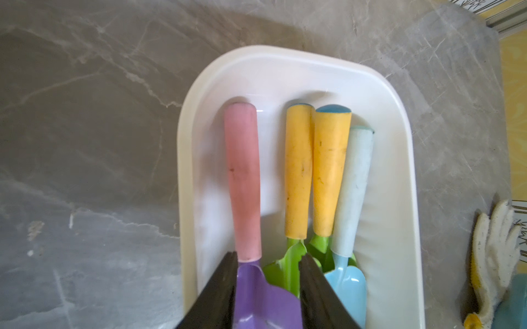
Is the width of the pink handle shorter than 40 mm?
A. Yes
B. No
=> A. Yes
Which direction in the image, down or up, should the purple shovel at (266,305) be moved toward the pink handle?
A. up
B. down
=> A. up
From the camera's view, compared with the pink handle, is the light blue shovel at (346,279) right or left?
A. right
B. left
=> A. right
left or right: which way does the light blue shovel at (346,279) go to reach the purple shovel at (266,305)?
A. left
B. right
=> A. left
